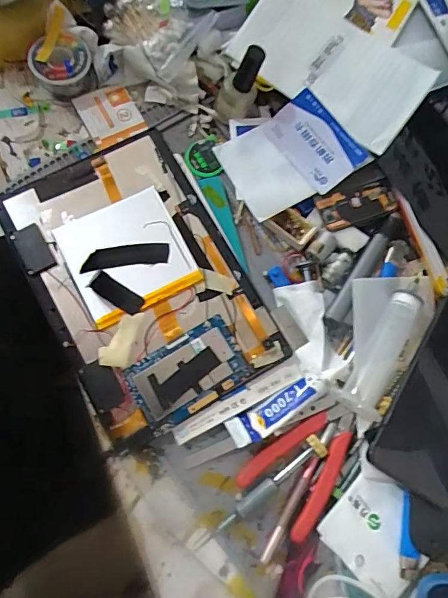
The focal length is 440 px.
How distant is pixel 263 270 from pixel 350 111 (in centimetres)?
16.5

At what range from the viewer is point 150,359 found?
34.9cm

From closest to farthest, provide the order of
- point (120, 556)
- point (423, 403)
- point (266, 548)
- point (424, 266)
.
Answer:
point (266, 548) < point (424, 266) < point (423, 403) < point (120, 556)

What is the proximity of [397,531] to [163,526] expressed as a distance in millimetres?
178

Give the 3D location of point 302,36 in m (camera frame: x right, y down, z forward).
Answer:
(0.071, -0.236, 0.391)

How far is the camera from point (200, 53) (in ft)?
1.362

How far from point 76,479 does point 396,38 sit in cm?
60.3

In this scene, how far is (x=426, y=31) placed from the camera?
15.69 inches

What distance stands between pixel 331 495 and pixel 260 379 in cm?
10.3

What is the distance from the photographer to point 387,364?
0.357m

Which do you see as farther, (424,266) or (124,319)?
(424,266)

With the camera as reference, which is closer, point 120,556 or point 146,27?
point 146,27

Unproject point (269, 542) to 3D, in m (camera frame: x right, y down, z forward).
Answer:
(0.035, 0.185, 0.332)

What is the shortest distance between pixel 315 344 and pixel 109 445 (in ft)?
0.615

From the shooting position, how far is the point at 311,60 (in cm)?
39.2

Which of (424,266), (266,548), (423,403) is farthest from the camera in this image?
(423,403)

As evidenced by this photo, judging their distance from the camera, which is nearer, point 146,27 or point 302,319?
point 302,319

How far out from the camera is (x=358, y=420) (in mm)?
353

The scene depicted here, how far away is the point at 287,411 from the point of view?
0.344 metres

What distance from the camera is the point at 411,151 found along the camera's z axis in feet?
1.280

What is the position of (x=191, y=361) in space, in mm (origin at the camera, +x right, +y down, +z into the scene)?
(-26, 50, 347)

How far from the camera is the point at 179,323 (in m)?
0.357

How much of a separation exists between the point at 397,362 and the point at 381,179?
0.164 metres
